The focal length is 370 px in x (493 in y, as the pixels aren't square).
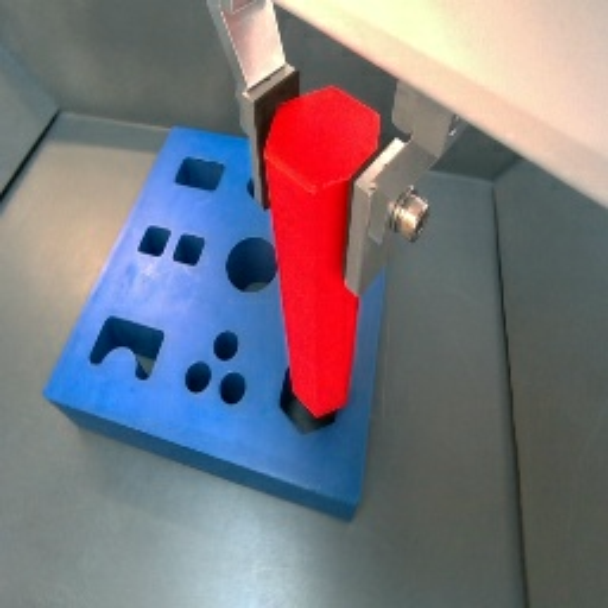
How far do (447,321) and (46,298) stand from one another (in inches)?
14.89

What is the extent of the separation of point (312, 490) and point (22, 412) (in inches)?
9.88

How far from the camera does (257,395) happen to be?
0.256 meters

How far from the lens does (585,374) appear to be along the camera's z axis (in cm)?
25.6

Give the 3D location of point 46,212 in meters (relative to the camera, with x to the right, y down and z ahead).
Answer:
(-0.273, -0.074, 0.399)

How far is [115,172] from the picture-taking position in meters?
0.424

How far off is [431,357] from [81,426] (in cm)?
29.3

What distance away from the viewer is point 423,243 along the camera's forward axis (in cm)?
37.2

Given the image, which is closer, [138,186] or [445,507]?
[445,507]

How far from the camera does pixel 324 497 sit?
23.4 centimetres

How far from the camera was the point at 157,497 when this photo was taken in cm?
27.7

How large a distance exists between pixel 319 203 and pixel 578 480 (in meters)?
0.245

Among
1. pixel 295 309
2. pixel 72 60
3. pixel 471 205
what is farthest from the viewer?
pixel 72 60

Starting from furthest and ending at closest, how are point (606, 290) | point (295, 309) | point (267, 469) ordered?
point (606, 290)
point (267, 469)
point (295, 309)

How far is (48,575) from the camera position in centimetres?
25.7

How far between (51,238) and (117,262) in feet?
0.445

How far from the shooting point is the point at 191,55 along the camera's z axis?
38.7 centimetres

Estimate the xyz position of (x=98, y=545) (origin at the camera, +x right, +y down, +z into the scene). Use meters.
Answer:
(-0.143, 0.131, 0.265)

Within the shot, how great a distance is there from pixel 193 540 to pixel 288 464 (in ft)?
0.296

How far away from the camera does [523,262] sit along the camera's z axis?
0.330 metres

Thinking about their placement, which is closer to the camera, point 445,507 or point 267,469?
point 267,469

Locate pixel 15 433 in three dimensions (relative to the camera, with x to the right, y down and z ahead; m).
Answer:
(-0.229, 0.079, 0.299)
